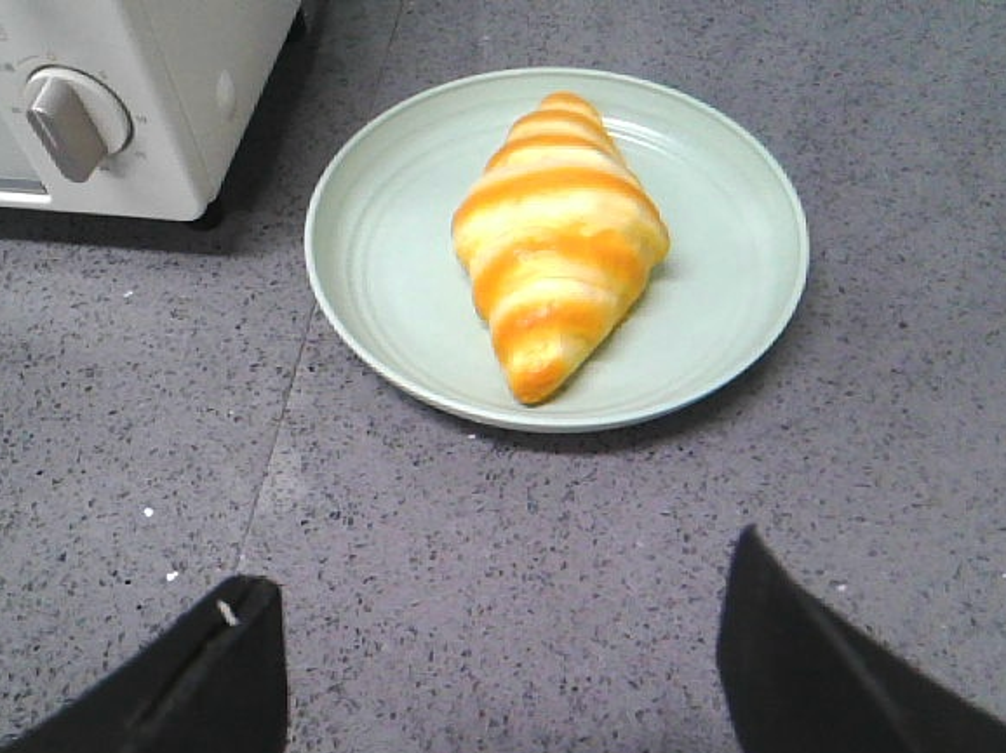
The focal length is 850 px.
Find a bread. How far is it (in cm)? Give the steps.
Location: (561, 233)
Edge pixels: (476, 182), (625, 315)
Apparent size = sqrt((625 - 476)^2 + (315 - 182)^2) = 200 px
True size ≈ 7.8 cm
Distance from the camera = focal length * true size / apparent size = 850 * 7.8 / 200 = 33.1 cm
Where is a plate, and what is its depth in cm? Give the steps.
Location: (390, 286)
Edge pixels: (305, 250), (808, 250)
Apparent size = 808 - 305 = 503 px
True size ≈ 19.2 cm
Distance from the camera = focal length * true size / apparent size = 850 * 19.2 / 503 = 32.4 cm
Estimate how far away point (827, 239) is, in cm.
36.9
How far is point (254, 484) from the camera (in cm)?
30.7
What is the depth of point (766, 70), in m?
0.439
